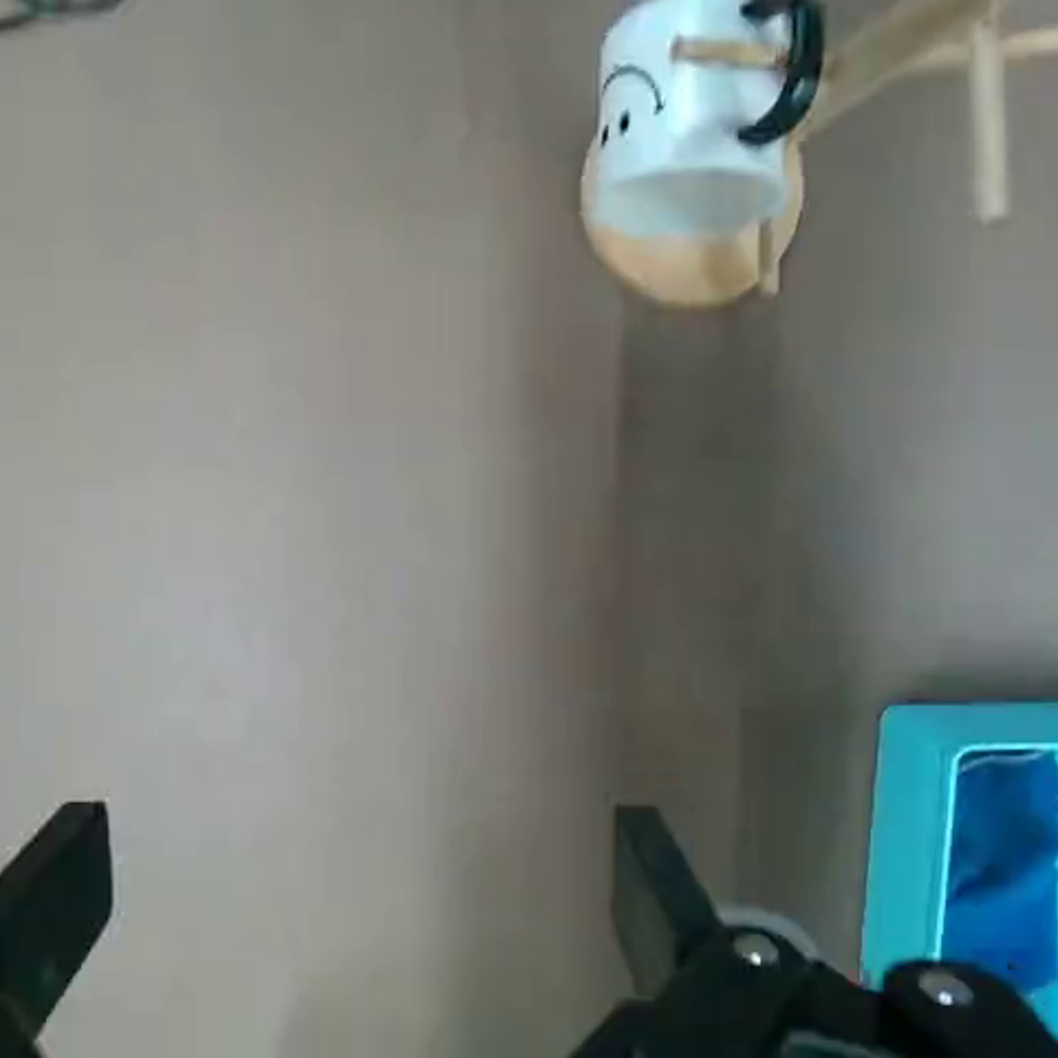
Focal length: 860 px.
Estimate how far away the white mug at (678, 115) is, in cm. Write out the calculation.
True size: about 8.9 cm
Opposite edges: (601, 113), (801, 120)
Apparent size = sqrt((801 - 601)^2 + (120 - 113)^2) = 200 px
Distance from the camera = focal length * true size / apparent size = 860 * 8.9 / 200 = 38.3 cm
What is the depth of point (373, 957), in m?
0.674
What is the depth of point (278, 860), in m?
0.660
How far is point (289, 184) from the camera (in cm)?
58.2
